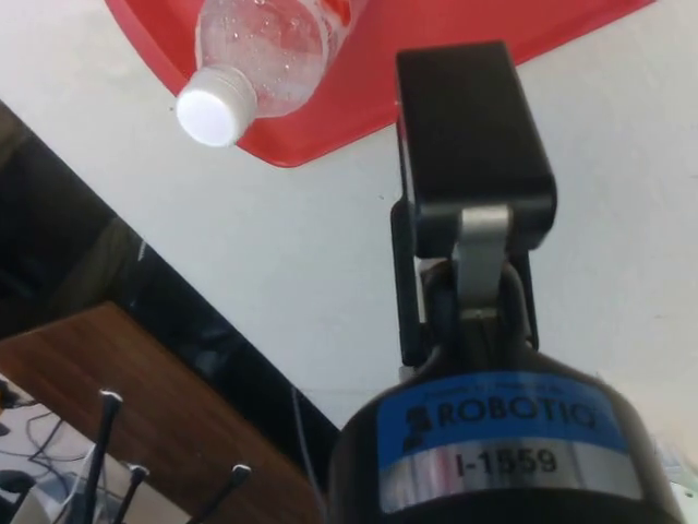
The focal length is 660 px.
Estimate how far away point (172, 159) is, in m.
0.640
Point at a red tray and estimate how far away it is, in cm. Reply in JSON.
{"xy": [352, 104], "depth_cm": 54.0}
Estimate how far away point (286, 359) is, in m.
0.840
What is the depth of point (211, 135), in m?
0.305
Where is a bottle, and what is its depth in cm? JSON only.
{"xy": [265, 51], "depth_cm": 31.4}
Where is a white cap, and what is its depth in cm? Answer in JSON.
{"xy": [216, 104], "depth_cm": 29.4}
